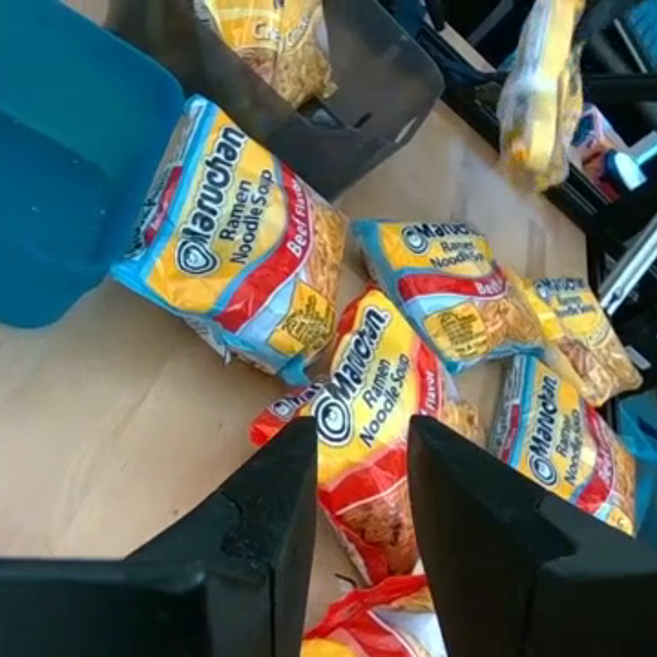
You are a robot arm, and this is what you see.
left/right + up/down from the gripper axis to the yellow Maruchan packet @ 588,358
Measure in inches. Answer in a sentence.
You'd move 8.0 in right and 4.5 in down.
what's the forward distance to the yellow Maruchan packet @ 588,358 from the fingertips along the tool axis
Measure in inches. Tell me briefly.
12.5 in.
